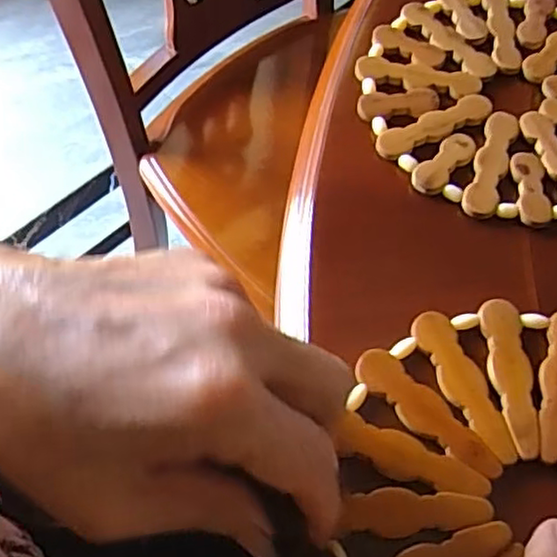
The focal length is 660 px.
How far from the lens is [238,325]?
19.4 cm

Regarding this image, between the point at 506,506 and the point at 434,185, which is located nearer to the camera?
the point at 506,506

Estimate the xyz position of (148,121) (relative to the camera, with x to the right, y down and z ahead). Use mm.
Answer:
(-144, -174, 737)

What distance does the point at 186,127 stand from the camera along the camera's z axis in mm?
821

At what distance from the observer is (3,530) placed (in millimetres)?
349

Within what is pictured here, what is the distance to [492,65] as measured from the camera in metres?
0.361

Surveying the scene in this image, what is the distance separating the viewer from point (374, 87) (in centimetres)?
35.0

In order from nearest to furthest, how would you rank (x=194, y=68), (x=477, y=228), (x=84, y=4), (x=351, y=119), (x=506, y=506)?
(x=506, y=506)
(x=477, y=228)
(x=351, y=119)
(x=84, y=4)
(x=194, y=68)

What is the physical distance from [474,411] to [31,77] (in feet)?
4.260

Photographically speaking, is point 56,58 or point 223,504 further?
point 56,58

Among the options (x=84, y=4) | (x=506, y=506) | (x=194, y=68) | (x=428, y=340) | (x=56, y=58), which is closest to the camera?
(x=506, y=506)

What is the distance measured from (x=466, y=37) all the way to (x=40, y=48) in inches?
47.22

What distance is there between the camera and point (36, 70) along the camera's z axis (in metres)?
1.341

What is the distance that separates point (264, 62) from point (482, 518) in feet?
2.325

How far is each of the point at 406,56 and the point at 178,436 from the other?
265 millimetres

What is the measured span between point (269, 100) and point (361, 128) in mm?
485

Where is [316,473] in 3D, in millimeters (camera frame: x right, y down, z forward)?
(12, 60, 203)

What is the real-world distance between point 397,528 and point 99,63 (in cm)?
56.2

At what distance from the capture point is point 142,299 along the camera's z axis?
0.200 m

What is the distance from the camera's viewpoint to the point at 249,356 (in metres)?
0.192

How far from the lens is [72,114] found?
131.3cm

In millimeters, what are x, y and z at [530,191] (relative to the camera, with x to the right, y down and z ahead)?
(123, -43, 319)

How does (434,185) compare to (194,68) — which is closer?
(434,185)
